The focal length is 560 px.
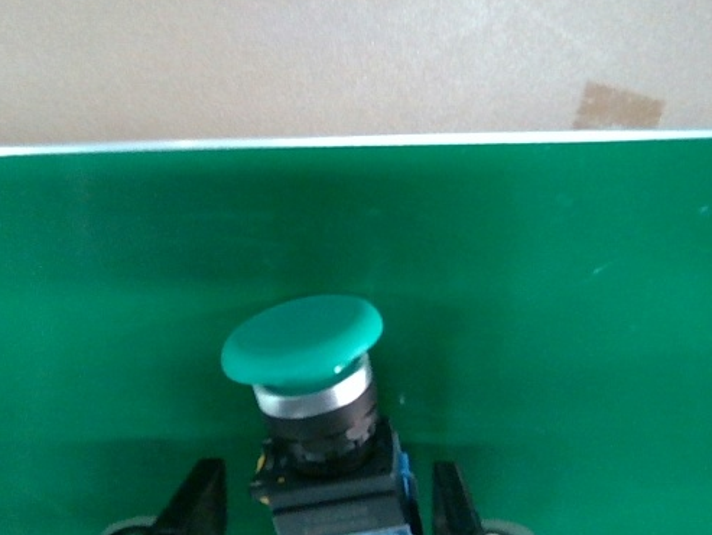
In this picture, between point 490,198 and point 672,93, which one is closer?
point 490,198

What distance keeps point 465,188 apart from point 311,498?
3.26 inches

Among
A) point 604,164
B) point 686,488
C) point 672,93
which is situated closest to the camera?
point 604,164

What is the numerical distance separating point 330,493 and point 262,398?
27 mm

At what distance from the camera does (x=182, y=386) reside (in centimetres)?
15.8

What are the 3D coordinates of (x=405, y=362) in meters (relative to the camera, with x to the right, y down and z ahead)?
(0.013, 0.026, 0.151)

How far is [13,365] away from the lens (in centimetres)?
16.0

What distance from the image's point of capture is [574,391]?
0.152m

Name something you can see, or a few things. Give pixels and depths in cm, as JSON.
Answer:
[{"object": "green-capped button", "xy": [322, 370], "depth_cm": 12.0}]

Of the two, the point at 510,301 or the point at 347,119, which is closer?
the point at 510,301

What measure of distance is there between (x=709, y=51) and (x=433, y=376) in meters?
0.150

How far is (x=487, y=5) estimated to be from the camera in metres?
0.191

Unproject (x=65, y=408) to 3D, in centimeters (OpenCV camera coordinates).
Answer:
(-8.5, 4.1, 16.2)

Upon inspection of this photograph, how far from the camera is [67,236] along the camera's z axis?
0.149 metres

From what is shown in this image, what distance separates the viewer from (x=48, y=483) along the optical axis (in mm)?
169

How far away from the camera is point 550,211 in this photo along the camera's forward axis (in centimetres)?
14.0

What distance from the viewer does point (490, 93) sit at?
198mm

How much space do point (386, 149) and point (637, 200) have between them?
6.4cm
